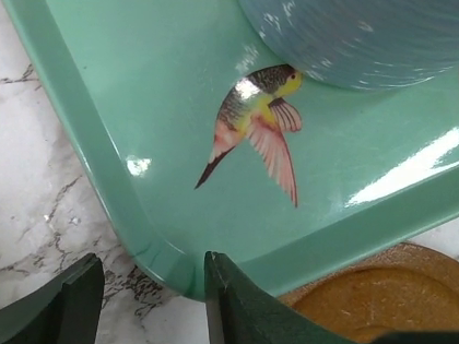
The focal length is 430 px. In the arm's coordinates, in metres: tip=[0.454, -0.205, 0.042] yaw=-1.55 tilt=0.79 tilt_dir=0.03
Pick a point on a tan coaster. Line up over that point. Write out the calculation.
Tan coaster: at (411, 287)
Spot straight below the gripper: (153, 259)
Offset right in the image: about 0.099 m
Offset up in the image: about -0.014 m
Image right, in the arm's axes = (cos(yaw), sin(yaw)) = (cos(-1.55), sin(-1.55)) = (0.021, -1.000)
Image up, in the arm's axes = (-sin(yaw), cos(yaw)) = (1.000, 0.021)
Move = offset right * image right + offset up * image up = 0.099 * (0.021, -1.000) + (-0.014) * (1.000, 0.021) = (-0.012, -0.099) m
New position = tip + move = (0.454, -0.205) + (-0.012, -0.099) = (0.442, -0.304) m
Distance to move = sqrt((-0.012)^2 + (-0.099)^2) = 0.100 m
Lined up already (within 0.02 m)? 0.100 >= 0.02, so no
